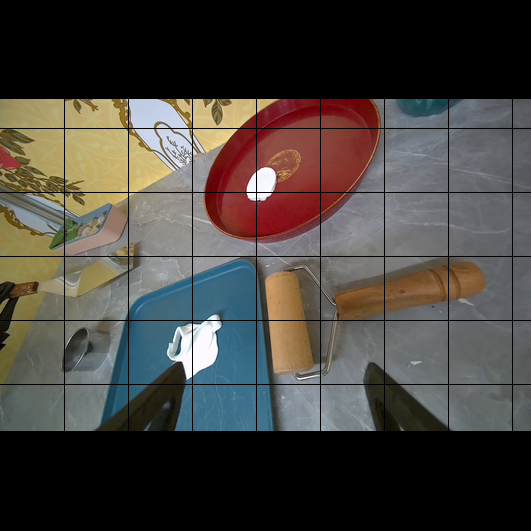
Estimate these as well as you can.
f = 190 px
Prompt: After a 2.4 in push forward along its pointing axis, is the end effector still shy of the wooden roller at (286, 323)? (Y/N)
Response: Y

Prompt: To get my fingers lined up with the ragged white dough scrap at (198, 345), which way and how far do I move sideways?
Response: left 3.9 in

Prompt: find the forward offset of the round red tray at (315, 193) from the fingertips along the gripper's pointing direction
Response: ~9.1 in

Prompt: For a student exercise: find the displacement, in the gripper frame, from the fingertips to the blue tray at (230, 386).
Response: left 1.9 in / down 5.1 in / forward 3.0 in

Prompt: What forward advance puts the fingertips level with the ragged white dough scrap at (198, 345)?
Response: ~4.5 in

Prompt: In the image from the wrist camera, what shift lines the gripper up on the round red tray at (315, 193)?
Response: right 2.5 in / up 2.1 in

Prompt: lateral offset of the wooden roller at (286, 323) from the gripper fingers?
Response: right 0.6 in

